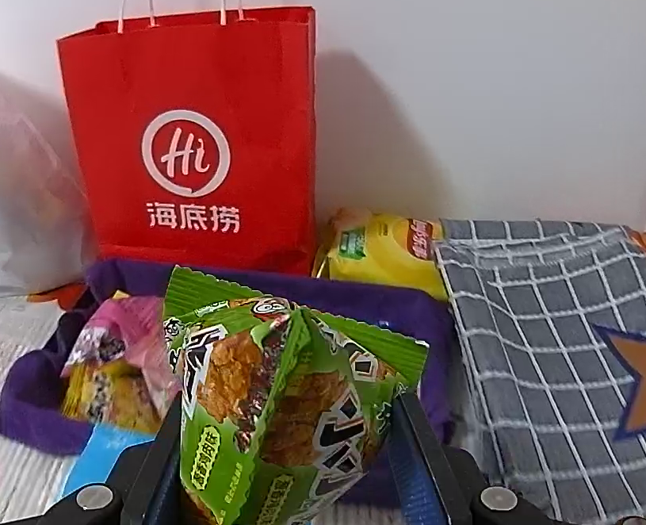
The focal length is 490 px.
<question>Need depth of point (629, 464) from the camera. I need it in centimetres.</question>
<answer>30.6 cm</answer>
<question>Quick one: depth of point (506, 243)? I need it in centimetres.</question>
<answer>48.7 cm</answer>
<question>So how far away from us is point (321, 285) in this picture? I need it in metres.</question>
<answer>0.464 m</answer>
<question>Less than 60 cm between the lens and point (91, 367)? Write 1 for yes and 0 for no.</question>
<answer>1</answer>
